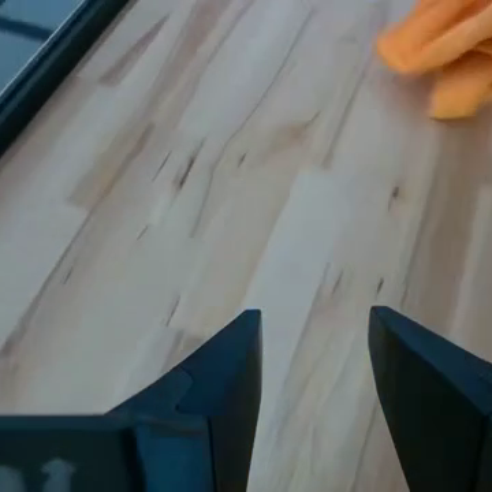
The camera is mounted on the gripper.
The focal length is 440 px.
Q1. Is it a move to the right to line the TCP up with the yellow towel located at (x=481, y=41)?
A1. yep

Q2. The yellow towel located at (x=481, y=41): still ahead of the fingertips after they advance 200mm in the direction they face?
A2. yep

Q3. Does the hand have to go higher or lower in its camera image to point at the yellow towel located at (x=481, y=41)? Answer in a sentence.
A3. Camera frame says up.

